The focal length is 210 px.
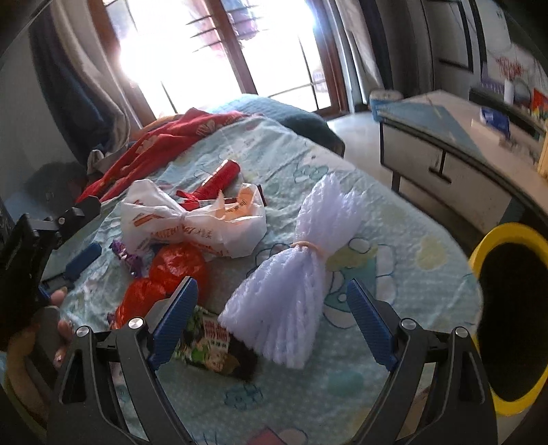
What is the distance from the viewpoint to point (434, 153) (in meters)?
0.53

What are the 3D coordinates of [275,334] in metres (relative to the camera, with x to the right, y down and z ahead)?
(0.002, 0.067, 0.116)

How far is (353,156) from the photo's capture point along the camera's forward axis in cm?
127.9

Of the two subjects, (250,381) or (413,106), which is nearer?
(250,381)

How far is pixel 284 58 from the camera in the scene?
4.457ft

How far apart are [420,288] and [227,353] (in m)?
0.15

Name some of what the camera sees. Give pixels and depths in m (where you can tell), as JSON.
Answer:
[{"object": "red wrapper", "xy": [220, 178], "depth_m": 0.281}, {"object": "white bag", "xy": [191, 223], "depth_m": 0.181}, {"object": "yellow-rimmed bin", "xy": [511, 307]}, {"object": "green snack packet", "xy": [209, 345], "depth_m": 0.126}, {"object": "white foam net", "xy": [297, 273]}, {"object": "low table", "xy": [462, 144]}]

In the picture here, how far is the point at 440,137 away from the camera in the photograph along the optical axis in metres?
0.47

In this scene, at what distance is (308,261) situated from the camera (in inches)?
5.48

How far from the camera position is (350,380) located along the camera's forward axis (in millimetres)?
101

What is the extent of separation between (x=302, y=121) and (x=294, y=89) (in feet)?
3.99

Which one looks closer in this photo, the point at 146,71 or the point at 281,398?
the point at 281,398

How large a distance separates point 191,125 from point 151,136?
7.94 inches

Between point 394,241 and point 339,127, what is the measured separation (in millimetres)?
1748

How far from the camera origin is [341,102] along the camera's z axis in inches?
67.72

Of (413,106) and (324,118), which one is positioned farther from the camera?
(324,118)

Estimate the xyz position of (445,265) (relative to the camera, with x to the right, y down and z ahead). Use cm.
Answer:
(14.5, 3.4, 13.0)

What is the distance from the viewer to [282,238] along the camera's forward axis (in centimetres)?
20.2
